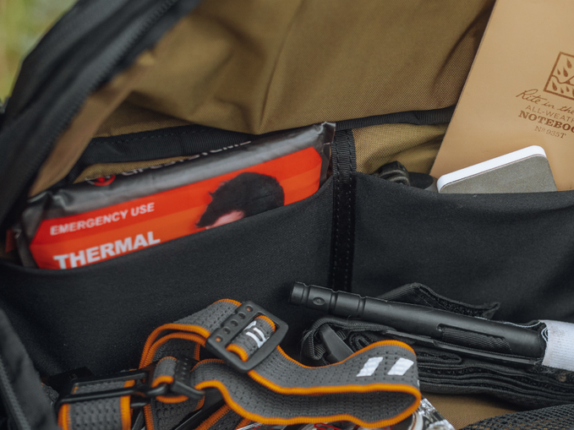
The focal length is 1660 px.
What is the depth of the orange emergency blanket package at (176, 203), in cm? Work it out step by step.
Opposite edges: (18, 239), (329, 161)
True size ≈ 11.3 cm
Size in the image = sqrt((329 - 18)^2 + (239 - 161)^2) = 321 px
Distance from the camera = focal length * true size / size in the image = 1660 * 11.3 / 321 = 58.4 cm
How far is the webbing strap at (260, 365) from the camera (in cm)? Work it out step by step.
Opposite edges: (146, 339), (419, 397)
True size ≈ 9.7 cm
Size in the image = sqrt((419 - 146)^2 + (397 - 339)^2) = 279 px
Distance from the camera = focal length * true size / size in the image = 1660 * 9.7 / 279 = 57.7 cm
